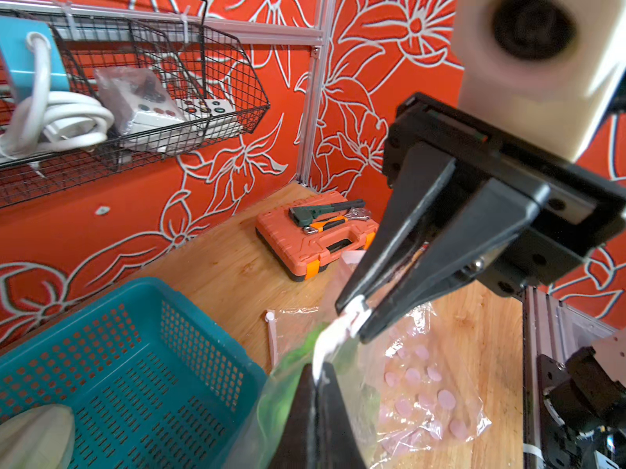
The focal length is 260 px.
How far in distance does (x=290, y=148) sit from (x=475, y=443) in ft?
2.510

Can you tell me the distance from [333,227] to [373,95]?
0.354 meters

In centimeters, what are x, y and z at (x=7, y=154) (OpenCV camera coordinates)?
(-25.8, -6.3, 22.5)

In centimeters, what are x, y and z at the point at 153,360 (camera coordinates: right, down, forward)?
(-24.4, 18.1, 41.3)

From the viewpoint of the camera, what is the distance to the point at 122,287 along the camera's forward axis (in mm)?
374

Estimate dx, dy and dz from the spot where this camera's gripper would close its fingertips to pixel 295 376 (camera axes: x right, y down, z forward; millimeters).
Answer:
(-10, 13, 25)

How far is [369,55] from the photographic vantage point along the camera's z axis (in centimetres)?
65.3

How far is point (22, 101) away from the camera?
19.9 cm

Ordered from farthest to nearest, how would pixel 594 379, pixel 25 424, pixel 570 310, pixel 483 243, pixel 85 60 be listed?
pixel 570 310 > pixel 594 379 > pixel 85 60 > pixel 25 424 > pixel 483 243

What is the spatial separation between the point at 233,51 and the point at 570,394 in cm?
82.3

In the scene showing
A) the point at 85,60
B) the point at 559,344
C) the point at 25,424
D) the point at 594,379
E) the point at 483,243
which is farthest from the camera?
the point at 559,344

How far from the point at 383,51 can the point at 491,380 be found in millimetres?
702

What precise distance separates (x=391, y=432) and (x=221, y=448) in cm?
23.9

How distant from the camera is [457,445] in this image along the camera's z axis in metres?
0.394

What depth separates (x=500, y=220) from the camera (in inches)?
4.00

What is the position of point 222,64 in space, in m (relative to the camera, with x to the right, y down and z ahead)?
(-0.175, -0.309, 0.503)

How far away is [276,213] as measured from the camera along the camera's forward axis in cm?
64.4

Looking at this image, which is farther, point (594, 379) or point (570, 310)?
point (570, 310)

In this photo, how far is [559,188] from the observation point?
105mm

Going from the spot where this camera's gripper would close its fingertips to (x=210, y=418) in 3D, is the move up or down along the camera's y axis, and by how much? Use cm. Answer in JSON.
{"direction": "down", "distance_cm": 19.1}

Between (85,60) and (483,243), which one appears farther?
(85,60)

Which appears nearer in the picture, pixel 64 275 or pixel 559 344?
pixel 64 275

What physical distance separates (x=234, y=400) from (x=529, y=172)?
0.403m

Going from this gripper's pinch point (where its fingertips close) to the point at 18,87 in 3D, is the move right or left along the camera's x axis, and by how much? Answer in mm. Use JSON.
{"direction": "left", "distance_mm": 216}

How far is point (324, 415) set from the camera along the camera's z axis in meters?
0.072

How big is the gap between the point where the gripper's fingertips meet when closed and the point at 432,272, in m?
0.057

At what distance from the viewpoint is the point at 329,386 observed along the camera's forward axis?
8.2cm
